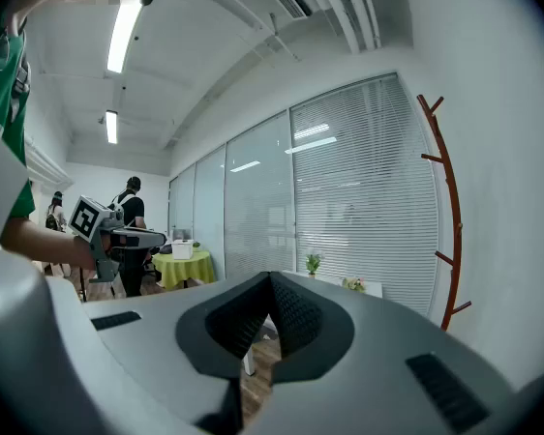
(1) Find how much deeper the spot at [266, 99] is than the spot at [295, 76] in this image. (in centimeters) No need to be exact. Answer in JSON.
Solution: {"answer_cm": 26}
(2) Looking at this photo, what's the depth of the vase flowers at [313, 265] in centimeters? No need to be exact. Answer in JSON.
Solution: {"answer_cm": 88}
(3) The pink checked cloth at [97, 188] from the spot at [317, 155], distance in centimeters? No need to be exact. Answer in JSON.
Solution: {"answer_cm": null}
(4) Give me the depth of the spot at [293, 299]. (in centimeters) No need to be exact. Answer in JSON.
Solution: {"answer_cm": 8}
